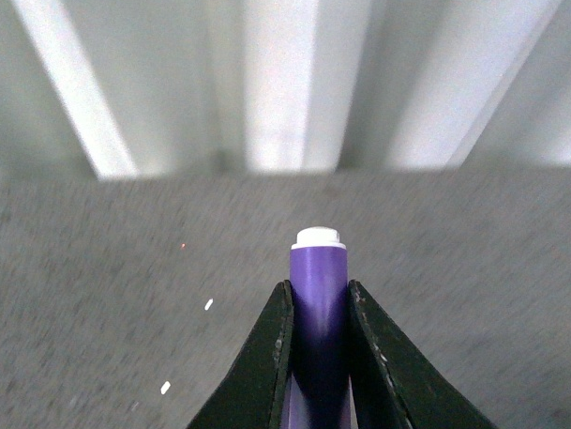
### Need depth of the spot at (94, 227) from the camera. In inches, please.
12.0

### Report the depth value at the spot at (30, 337). In inches, please.
9.7

### From where this photo was taken, how far away is the spot at (373, 235)? In inches, please.
12.4

